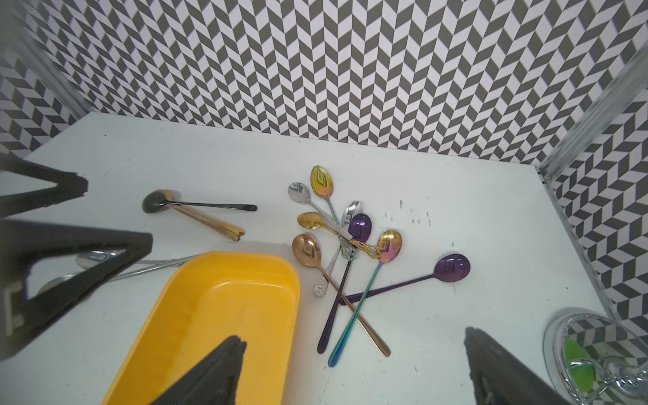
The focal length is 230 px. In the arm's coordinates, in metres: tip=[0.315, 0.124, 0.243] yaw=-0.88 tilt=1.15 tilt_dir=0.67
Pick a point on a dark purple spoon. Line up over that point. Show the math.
Dark purple spoon: at (453, 266)
Going straight down, the gripper lands at: (335, 385)
Gap right in the picture ~ 0.187 m
Gap up in the picture ~ 0.144 m
Picture right, in the arm's axes = (cos(yaw), sin(yaw)) = (cos(-0.88), sin(-0.88)) = (0.637, -0.771)
Picture up, in the arm's axes = (-sin(yaw), cos(yaw)) = (0.771, 0.637)
Move = gap right * picture right + gap up * picture up = 0.187 * (0.637, -0.771) + 0.144 * (0.771, 0.637) = (0.230, -0.052) m
Goal = tip + move = (0.315, 0.124) + (0.230, -0.052) = (0.545, 0.072) m
Distance to move = sqrt(0.230**2 + (-0.052)**2) = 0.236 m
Lined up before moving (within 0.02 m)? 0.236 >= 0.02, so no
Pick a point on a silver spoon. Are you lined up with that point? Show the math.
Silver spoon: at (354, 208)
Going straight down, the gripper lands at: (335, 385)
Gap right in the picture ~ 0.035 m
Gap up in the picture ~ 0.255 m
Picture right, in the arm's axes = (cos(yaw), sin(yaw)) = (cos(-0.88), sin(-0.88)) = (0.637, -0.771)
Picture up, in the arm's axes = (-sin(yaw), cos(yaw)) = (0.771, 0.637)
Move = gap right * picture right + gap up * picture up = 0.035 * (0.637, -0.771) + 0.255 * (0.771, 0.637) = (0.219, 0.135) m
Goal = tip + move = (0.315, 0.124) + (0.219, 0.135) = (0.534, 0.259) m
Distance to move = sqrt(0.219**2 + 0.135**2) = 0.257 m
Lined up (within 0.02 m)? 0.257 >= 0.02, so no
